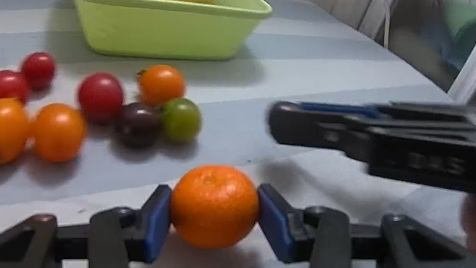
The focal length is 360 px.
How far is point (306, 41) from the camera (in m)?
0.443
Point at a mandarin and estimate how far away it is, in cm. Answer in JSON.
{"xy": [214, 214], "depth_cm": 13.5}
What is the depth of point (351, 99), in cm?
34.1
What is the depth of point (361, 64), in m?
0.437
